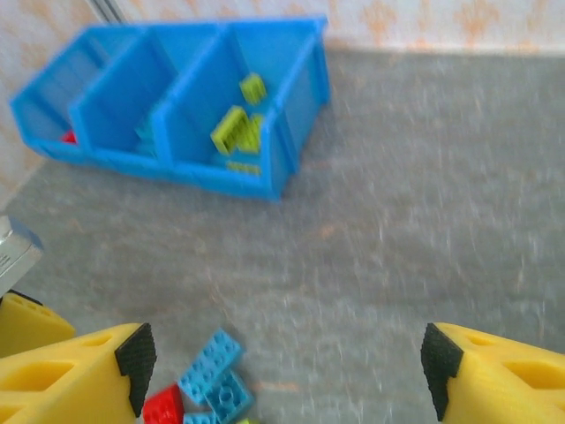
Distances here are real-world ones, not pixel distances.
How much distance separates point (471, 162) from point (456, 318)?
7.47 inches

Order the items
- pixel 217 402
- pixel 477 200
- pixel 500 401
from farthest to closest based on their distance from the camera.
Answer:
1. pixel 477 200
2. pixel 217 402
3. pixel 500 401

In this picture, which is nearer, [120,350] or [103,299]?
[120,350]

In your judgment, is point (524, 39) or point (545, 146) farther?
point (524, 39)

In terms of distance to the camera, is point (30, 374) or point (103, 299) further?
point (103, 299)

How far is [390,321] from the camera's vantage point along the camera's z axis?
333 mm

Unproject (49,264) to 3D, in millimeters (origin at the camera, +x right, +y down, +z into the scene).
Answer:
(-331, 78, 480)

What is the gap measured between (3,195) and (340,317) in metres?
0.67

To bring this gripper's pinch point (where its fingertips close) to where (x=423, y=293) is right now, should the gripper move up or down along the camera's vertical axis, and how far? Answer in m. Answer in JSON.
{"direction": "down", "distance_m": 0.048}

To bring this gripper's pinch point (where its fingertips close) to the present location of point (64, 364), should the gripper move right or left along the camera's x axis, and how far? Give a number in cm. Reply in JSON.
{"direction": "left", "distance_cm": 4.5}

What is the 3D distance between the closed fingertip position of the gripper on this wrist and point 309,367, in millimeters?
264

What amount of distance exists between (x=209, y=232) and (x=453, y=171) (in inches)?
12.10

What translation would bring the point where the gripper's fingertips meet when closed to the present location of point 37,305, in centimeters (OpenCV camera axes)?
(-20.2, 4.3, 18.4)

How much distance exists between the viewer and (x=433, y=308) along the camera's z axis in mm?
330

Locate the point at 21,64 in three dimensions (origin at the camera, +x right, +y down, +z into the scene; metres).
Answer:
(-0.489, -0.266, 0.632)

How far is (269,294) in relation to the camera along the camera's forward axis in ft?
1.24

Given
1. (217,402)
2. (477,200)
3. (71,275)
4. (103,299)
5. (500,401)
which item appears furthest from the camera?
(71,275)

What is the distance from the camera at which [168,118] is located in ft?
1.37

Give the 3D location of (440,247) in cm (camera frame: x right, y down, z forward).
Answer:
(16.3, 4.1, 36.1)

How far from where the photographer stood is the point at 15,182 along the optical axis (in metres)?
0.66

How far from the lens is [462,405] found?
0.244ft

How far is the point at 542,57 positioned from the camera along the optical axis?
471mm

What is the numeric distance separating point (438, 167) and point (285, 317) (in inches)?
9.91

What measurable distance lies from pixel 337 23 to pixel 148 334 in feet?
2.01

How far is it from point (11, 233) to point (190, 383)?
21.3cm

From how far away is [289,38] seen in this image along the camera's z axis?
0.48 m

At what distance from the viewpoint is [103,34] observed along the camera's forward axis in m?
0.61
